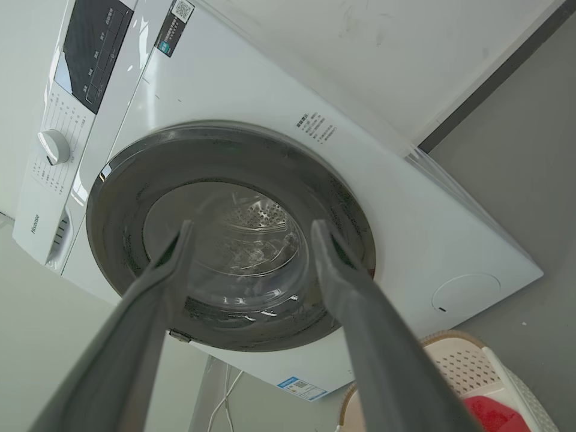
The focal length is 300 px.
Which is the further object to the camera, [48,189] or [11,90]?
[11,90]

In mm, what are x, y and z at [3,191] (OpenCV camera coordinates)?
(-1233, -108, 1114)

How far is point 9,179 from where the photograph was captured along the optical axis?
1083mm

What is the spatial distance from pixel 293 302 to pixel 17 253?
4.146 ft

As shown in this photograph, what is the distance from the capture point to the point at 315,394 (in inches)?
31.02

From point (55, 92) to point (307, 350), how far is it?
69.3 cm

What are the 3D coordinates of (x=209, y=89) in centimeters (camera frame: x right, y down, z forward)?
(-10.4, -17.0, 38.2)

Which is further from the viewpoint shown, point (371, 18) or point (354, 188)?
point (371, 18)

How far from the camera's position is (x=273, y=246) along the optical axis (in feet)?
1.986

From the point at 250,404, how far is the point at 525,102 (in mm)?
1285

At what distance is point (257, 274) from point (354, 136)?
370 mm

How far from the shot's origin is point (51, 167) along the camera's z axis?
0.461 m

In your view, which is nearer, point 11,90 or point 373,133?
point 373,133

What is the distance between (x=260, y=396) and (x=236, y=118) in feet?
3.429

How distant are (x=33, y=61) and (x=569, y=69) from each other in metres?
1.514

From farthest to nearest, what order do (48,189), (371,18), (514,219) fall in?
(371,18) > (514,219) > (48,189)

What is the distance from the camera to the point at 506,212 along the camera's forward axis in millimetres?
704

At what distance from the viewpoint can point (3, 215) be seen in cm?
116.9

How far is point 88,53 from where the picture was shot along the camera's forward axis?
0.367 m

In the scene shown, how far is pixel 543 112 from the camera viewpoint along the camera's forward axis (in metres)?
0.760

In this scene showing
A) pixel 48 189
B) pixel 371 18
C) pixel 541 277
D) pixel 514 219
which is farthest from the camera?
pixel 371 18

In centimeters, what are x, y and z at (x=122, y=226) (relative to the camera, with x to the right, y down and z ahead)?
(-28.8, 1.8, 48.1)

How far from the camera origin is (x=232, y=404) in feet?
3.935
